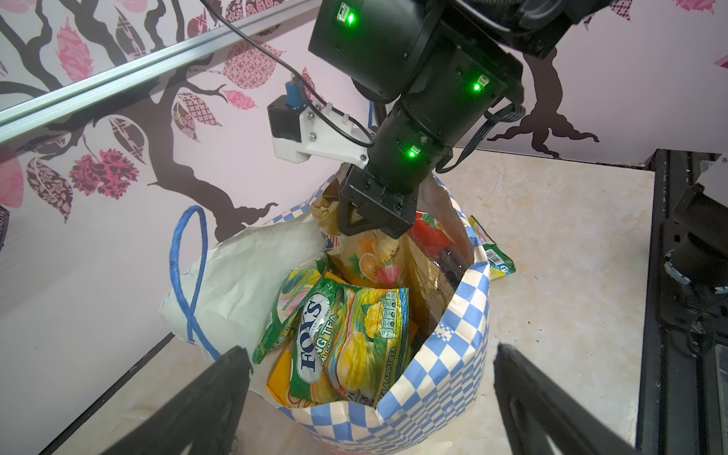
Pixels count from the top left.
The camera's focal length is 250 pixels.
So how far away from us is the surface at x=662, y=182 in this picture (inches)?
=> about 19.6 inches
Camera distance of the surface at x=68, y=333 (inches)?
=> about 18.0 inches
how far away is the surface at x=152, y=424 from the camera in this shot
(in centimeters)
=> about 6.1 centimeters
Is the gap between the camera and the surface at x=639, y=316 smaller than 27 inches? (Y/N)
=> Y
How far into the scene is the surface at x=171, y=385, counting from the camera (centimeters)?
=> about 47.3 centimeters
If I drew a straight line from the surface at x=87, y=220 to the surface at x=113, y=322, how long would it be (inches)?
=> about 7.8 inches
